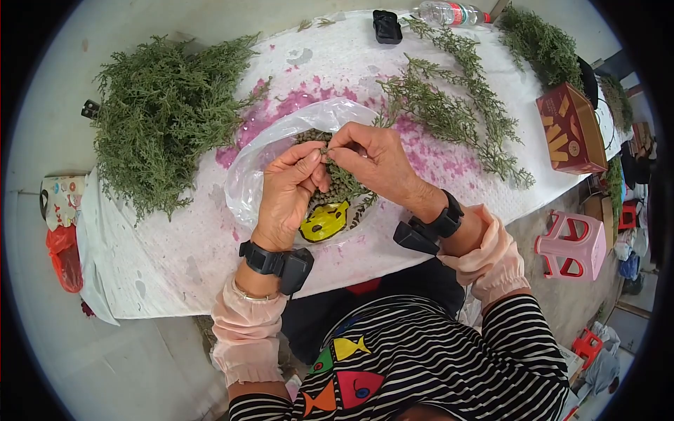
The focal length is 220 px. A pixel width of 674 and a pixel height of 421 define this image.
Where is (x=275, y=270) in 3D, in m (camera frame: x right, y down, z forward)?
(-0.081, 0.075, 0.276)

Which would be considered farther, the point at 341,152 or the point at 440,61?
the point at 440,61

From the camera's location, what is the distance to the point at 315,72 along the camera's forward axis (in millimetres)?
322

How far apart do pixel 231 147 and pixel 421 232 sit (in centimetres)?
32.6

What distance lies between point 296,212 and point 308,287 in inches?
5.14

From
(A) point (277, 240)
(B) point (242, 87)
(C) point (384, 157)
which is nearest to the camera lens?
(C) point (384, 157)

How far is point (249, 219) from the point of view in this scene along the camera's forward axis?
0.956 feet

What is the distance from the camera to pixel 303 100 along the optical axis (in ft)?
1.06

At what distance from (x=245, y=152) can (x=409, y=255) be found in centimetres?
27.3

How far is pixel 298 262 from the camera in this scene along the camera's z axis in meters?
0.26

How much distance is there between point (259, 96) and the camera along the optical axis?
0.32 metres

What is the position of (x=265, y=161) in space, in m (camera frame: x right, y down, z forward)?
(-0.101, -0.077, 0.293)

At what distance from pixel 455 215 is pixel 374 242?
0.13m

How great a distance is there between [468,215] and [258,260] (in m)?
0.28

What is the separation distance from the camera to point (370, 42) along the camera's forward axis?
0.32 meters

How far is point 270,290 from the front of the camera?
0.28 m

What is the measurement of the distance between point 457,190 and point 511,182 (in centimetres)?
13.0

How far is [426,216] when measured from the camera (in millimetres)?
238

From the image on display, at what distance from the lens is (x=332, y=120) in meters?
0.27

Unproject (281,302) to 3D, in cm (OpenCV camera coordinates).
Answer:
(-8.1, 13.1, 29.9)

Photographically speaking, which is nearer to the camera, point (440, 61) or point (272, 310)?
point (272, 310)

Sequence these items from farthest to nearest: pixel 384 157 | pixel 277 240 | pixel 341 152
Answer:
pixel 277 240 > pixel 341 152 > pixel 384 157

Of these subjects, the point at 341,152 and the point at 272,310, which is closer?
the point at 341,152
